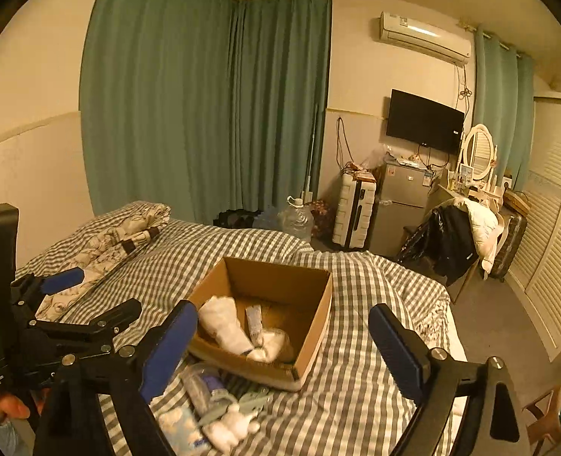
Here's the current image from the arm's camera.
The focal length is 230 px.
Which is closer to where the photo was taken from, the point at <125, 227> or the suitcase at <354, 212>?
the point at <125, 227>
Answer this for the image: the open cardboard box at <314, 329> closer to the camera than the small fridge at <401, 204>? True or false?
true
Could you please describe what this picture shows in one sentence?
Black robot arms reach over a bed with a checked cover, where an open cardboard box and some soft items lie, in a room with green curtains, a wall-mounted screen and an air conditioner.
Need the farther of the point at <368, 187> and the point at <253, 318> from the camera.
the point at <368, 187>
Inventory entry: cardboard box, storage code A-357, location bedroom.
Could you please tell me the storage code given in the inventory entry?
A-357
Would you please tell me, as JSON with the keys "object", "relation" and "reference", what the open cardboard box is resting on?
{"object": "open cardboard box", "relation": "on", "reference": "bed with a checked cover"}
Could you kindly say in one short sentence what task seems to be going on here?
The robot seems to be moving soft items into or out of a box.
